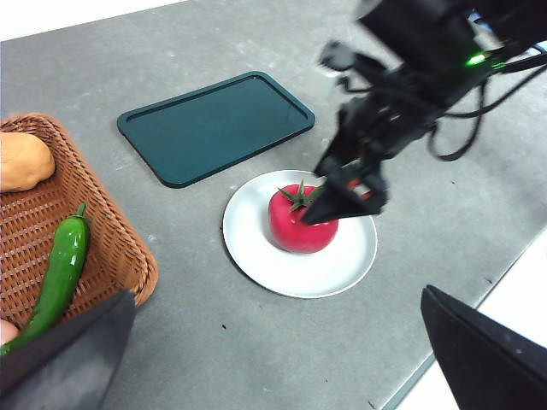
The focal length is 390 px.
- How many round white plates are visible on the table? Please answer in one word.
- One
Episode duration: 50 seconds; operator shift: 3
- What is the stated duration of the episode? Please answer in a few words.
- 50 seconds
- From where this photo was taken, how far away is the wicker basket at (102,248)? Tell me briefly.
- 40.3 centimeters from the camera.
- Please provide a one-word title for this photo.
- Grasping
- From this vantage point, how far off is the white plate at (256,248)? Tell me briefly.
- Estimated at 45.9 centimeters.
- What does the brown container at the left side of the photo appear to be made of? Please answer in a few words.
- Woven wicker or a similar material
